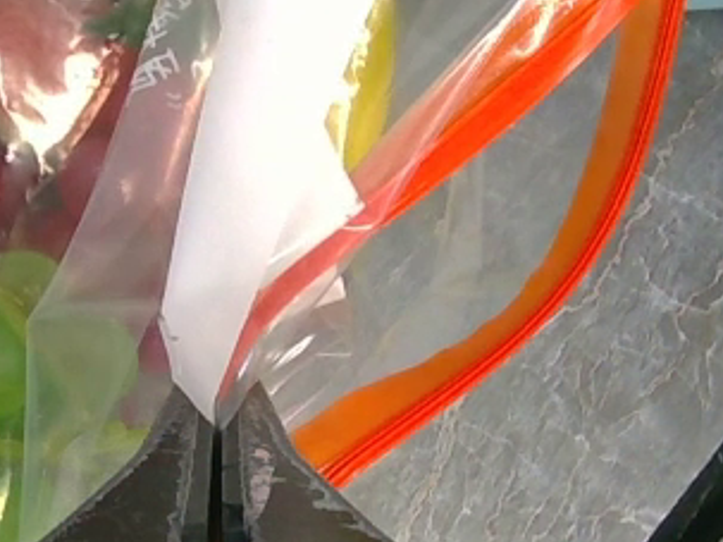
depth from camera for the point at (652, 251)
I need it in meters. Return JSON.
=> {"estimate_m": 0.313}
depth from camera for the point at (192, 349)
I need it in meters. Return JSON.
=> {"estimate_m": 0.116}
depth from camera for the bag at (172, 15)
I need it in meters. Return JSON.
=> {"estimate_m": 0.136}
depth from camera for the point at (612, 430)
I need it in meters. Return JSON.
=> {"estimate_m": 0.295}
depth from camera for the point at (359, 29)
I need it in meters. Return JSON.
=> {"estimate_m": 0.122}
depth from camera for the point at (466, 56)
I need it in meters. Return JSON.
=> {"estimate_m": 0.125}
